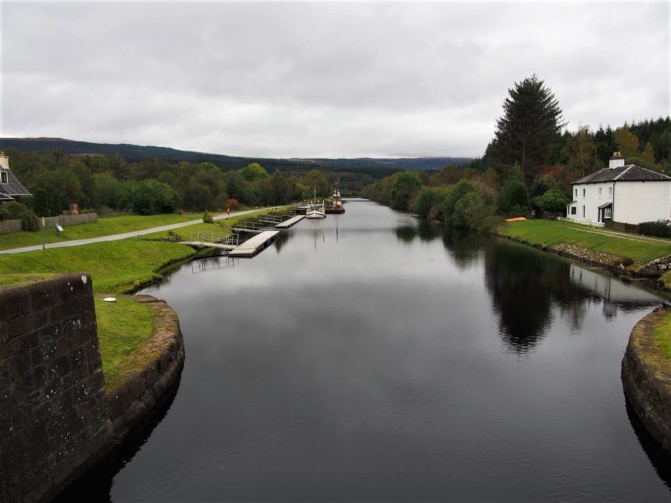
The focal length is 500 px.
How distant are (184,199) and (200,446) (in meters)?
56.0

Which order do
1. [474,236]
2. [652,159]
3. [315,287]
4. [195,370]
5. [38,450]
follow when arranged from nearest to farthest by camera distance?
[38,450] < [195,370] < [315,287] < [474,236] < [652,159]

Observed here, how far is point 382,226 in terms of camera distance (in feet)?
208

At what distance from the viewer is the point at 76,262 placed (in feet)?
81.4

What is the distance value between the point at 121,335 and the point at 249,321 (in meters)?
5.97

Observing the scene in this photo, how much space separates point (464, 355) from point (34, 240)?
24581mm

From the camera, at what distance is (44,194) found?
33781 mm

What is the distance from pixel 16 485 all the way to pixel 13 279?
3477 millimetres

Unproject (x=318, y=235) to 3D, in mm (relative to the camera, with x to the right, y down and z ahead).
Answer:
(-1808, -1737, 54281)

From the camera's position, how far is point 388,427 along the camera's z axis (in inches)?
440

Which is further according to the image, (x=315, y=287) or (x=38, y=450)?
(x=315, y=287)

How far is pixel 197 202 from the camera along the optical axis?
65.2 metres

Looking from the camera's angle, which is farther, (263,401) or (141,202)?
(141,202)

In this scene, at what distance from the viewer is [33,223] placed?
29.4m

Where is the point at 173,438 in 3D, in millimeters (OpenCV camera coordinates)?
(-3531, 4073, 10922)

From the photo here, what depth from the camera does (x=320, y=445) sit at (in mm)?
10500

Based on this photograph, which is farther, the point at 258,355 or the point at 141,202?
the point at 141,202

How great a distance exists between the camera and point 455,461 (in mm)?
9961

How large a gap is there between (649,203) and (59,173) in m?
49.5

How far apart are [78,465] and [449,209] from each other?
61.0m

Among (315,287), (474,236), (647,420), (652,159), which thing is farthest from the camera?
(652,159)

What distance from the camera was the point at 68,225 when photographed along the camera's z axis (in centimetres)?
3353

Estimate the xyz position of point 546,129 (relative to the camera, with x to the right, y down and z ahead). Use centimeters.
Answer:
(2883, -1667, 6844)
